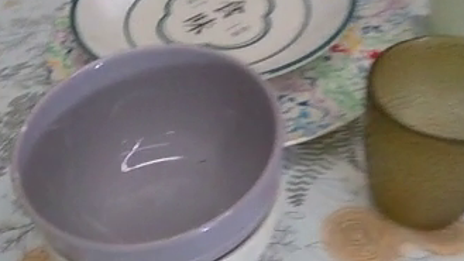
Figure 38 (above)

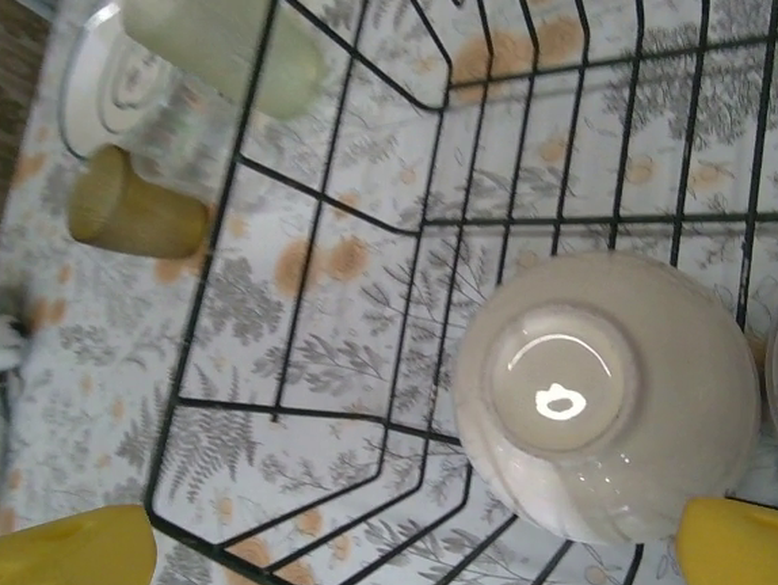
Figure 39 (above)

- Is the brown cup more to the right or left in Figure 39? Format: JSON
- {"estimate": "left"}
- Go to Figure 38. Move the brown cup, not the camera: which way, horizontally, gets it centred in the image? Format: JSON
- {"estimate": "left"}
